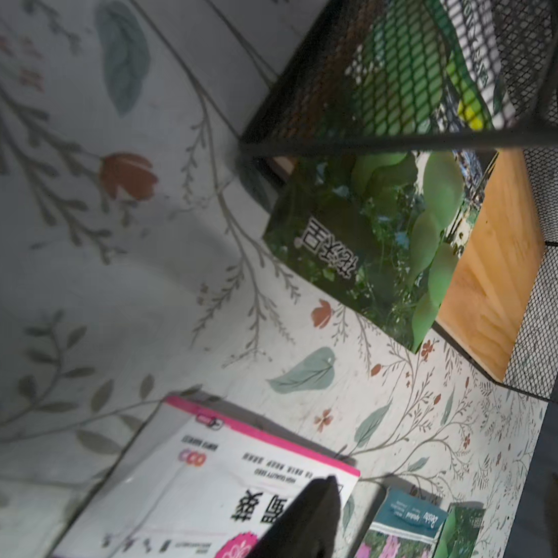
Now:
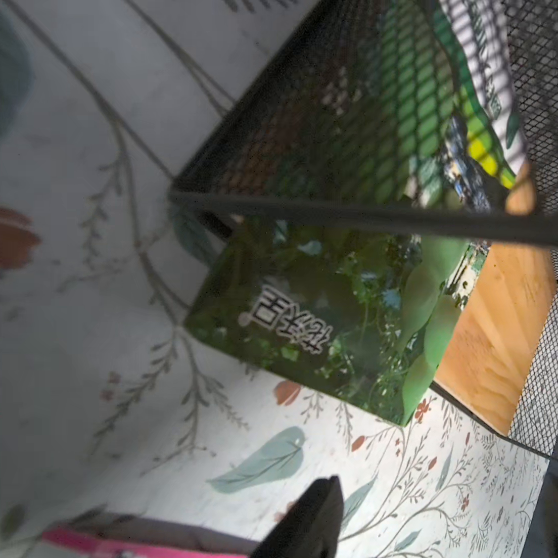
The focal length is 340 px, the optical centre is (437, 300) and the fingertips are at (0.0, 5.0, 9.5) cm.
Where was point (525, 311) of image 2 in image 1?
[516, 267]
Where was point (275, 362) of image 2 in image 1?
[319, 279]
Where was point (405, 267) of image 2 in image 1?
[412, 214]
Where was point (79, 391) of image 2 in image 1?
[182, 296]
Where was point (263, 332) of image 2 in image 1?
[310, 255]
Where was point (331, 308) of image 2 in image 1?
[357, 241]
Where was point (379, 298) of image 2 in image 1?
[392, 238]
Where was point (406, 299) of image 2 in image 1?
[413, 241]
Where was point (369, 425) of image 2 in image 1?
[384, 356]
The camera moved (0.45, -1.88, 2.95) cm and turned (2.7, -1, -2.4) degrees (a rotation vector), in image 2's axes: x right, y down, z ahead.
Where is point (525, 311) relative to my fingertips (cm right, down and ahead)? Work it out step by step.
In image 1: (516, 267)
Lens distortion: small, but non-square pixels can throw off triangulation
Depth by eye ≈ 27.9 cm
Right of the camera = (x - centre x) × depth / focal length = (525 - 437) × 27.9 / 340 = 7.2 cm
Down from the camera = (y - centre y) × depth / focal length = (311 - 300) × 27.9 / 340 = 0.9 cm
From the fingertips = (right, down, depth) - fingertips = (7.2, 0.9, 27.9) - (0.0, 5.0, 9.5) = (7.2, -4.1, 18.4) cm
Between the fingers? no
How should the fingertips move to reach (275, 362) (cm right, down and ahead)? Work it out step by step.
In image 1: (319, 279)
Lens distortion: small, but non-square pixels can throw off triangulation
Depth by eye ≈ 9.3 cm
Right of the camera = (x - centre x) × depth / focal length = (275 - 437) × 9.3 / 340 = -4.4 cm
Down from the camera = (y - centre y) × depth / focal length = (362 - 300) × 9.3 / 340 = 1.7 cm
From the fingertips = (right, down, depth) - fingertips = (-4.4, 1.7, 9.3) - (0.0, 5.0, 9.5) = (-4.4, -3.3, -0.2) cm
Between the fingers? no
